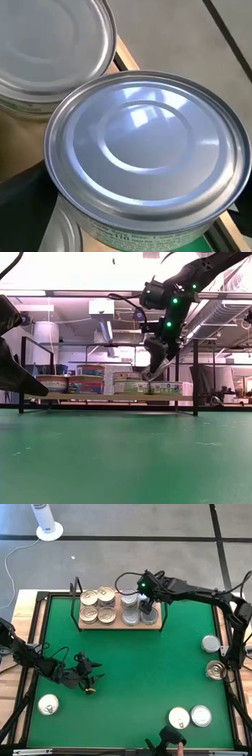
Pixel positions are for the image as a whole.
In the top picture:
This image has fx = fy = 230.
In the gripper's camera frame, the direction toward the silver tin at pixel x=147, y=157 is up.
